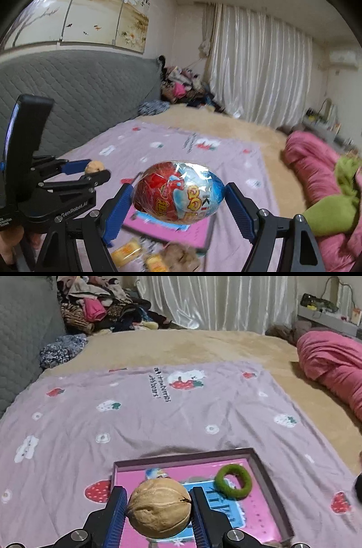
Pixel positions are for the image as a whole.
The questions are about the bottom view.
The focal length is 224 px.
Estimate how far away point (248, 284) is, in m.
2.09
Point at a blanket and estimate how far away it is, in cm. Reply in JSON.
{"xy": [127, 411], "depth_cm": 62.8}
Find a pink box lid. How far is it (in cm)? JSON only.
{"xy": [268, 495], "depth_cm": 39.5}
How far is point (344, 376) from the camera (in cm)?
62.0
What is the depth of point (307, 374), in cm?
81.5
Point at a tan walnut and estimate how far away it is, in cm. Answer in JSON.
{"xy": [159, 508], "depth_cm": 10.3}
